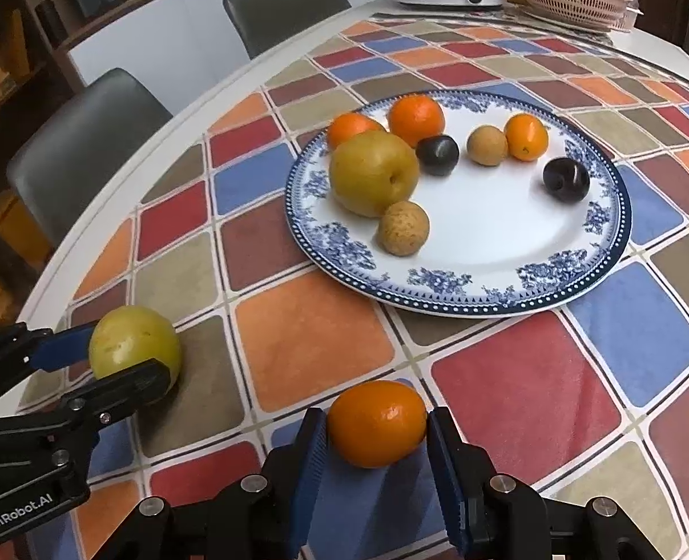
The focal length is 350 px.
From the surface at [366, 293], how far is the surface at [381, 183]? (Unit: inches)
About 2.2 inches
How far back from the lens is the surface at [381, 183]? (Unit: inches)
About 6.8 inches
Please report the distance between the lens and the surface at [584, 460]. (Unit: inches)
About 4.1 inches
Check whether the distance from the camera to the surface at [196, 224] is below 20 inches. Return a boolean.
True
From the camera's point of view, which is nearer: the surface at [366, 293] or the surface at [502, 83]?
The surface at [366, 293]
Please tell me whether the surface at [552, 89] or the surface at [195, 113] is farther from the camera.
The surface at [195, 113]
